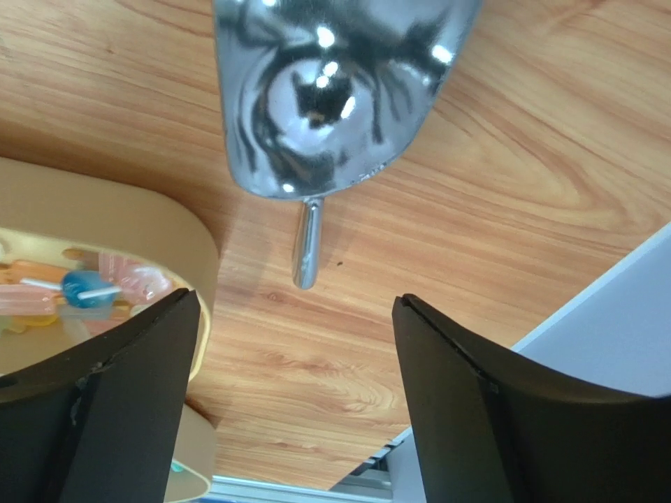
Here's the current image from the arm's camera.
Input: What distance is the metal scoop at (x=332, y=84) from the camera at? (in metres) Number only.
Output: 0.13
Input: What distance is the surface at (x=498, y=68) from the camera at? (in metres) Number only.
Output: 0.16
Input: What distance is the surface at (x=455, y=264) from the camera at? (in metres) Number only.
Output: 0.23
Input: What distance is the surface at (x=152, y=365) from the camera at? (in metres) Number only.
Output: 0.10
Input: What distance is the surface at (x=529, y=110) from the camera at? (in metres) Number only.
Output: 0.17
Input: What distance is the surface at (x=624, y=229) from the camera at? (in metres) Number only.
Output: 0.22
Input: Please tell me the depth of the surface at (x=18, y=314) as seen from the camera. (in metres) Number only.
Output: 0.21
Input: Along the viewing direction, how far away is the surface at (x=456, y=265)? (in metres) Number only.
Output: 0.23
